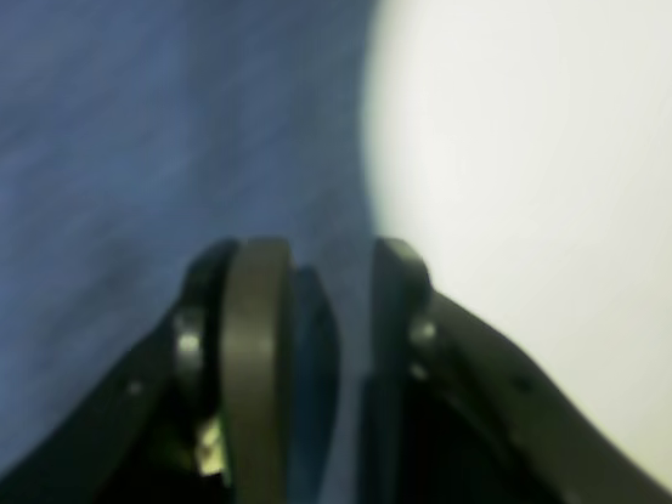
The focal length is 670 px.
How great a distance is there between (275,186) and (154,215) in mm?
23

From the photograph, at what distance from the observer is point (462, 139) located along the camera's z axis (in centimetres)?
12.6

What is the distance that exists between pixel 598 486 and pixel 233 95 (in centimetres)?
9.7

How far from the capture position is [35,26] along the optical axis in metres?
0.133

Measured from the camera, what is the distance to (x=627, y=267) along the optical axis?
12.2 cm

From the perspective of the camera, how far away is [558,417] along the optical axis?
72 millimetres

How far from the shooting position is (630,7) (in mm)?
126

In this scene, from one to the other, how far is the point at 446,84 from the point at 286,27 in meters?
0.032

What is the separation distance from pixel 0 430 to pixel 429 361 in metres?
0.088

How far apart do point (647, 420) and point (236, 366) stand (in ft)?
0.264

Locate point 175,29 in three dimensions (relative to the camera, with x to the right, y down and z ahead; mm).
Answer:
(-30, -41, 132)

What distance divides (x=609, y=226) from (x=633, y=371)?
0.027 meters

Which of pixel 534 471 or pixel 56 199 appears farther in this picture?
pixel 56 199

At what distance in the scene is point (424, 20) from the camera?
0.421 ft

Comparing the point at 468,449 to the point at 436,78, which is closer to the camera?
the point at 468,449

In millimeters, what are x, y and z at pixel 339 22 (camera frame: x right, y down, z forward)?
(1, -42, 129)

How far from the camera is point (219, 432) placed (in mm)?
88

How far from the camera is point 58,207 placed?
0.129 metres

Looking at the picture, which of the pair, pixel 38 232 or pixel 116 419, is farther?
pixel 38 232

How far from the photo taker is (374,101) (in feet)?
0.419

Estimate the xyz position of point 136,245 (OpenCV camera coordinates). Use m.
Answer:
(-0.037, -0.001, 0.128)
